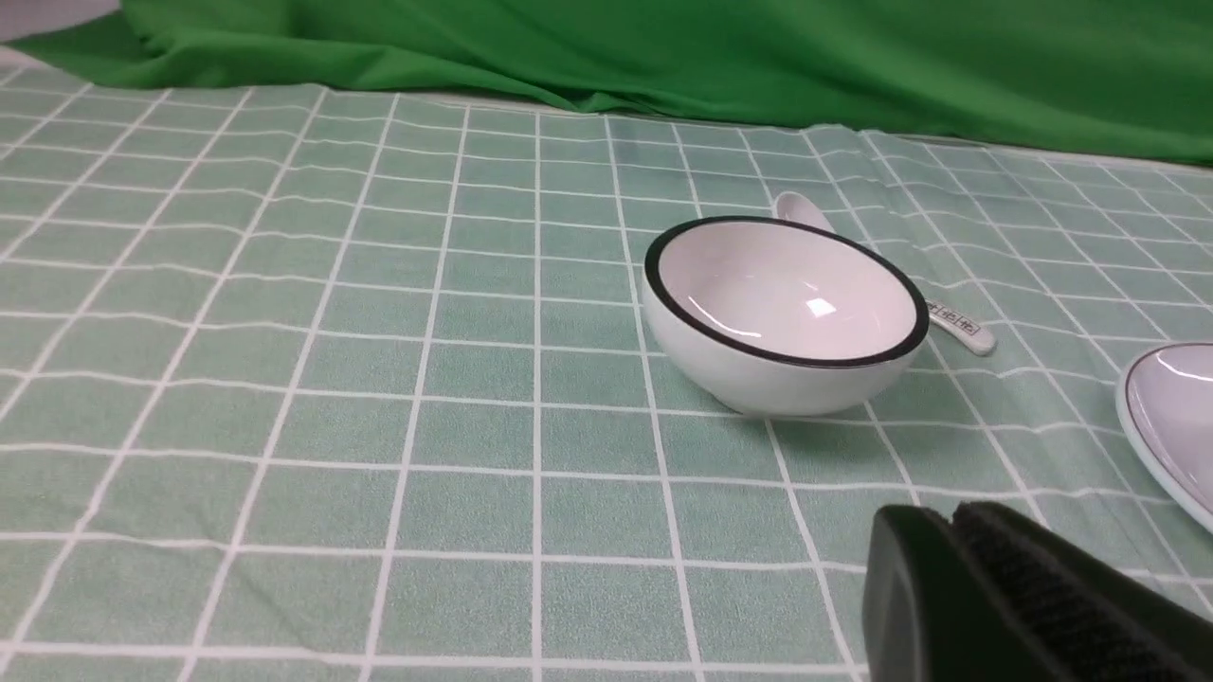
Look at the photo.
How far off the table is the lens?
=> 22.1 cm.
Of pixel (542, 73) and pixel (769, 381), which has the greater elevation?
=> Pixel (769, 381).
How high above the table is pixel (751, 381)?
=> 3.9 cm.
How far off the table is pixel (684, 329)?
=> 4.9 cm.
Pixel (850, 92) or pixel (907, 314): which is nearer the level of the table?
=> Pixel (850, 92).
